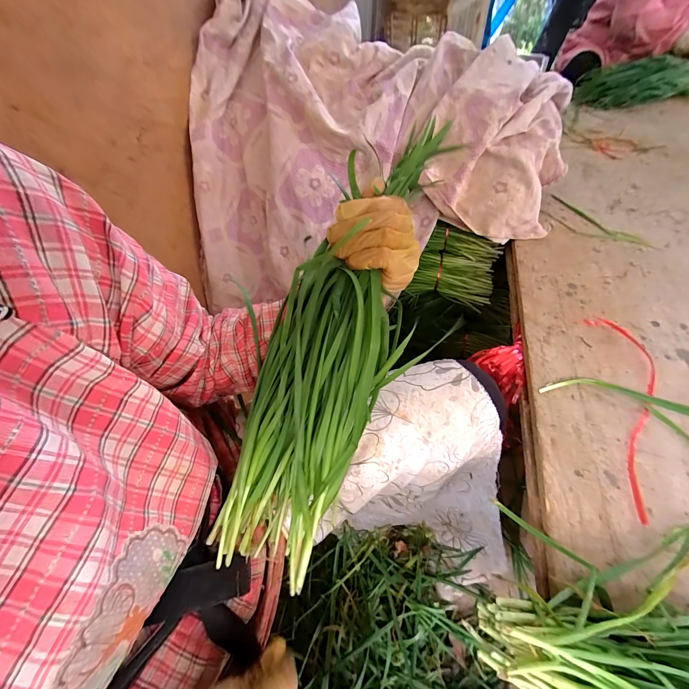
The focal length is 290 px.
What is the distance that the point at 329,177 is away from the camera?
550mm

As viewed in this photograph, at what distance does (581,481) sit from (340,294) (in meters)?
0.324

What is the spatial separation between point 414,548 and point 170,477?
0.548m

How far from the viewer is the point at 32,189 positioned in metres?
0.157

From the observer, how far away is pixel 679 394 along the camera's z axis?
0.363 metres

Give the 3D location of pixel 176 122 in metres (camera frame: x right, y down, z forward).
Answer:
(-0.329, -0.434, 0.570)

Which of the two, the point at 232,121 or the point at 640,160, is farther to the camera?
the point at 640,160

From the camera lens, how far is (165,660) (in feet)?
0.753

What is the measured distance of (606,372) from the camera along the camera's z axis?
1.263 feet

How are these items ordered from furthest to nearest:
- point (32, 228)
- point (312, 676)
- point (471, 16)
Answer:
point (471, 16)
point (312, 676)
point (32, 228)

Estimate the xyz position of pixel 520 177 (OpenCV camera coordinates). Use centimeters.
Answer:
(30.1, -28.5, 49.8)

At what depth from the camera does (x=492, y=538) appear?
0.499 m

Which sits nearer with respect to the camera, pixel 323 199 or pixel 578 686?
pixel 578 686

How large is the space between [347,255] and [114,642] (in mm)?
308

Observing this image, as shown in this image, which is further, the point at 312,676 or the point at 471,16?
the point at 471,16

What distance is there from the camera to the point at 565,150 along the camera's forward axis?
0.756m

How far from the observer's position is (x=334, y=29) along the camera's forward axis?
574 mm

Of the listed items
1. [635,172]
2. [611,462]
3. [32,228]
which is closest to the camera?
[32,228]

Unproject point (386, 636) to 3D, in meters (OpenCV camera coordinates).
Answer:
(0.069, 0.485, 0.483)

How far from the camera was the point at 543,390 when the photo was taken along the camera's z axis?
37.2 centimetres

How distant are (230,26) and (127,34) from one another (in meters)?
0.241

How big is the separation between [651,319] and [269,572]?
0.614 m

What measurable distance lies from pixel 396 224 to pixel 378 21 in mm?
2251
